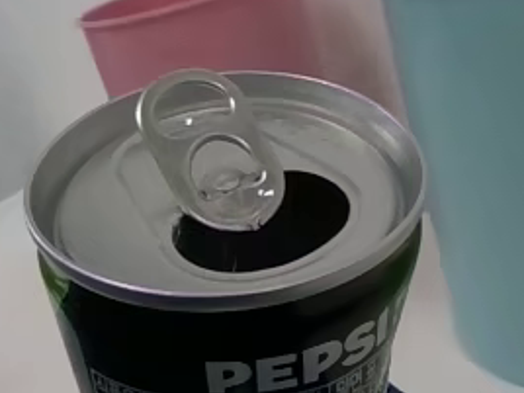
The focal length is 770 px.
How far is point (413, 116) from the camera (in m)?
0.394
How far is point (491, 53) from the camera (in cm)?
33.3
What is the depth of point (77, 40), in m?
0.845
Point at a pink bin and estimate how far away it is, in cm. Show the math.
Position in the image: (262, 10)
Opposite edges: (86, 38), (306, 14)
Apparent span = √((306 − 86)² + (38 − 14)²) = 221 px
Actual span ≈ 14.9 cm
Distance from the camera = focal length × actual span / apparent span = 770 × 14.9 / 221 = 51.9 cm
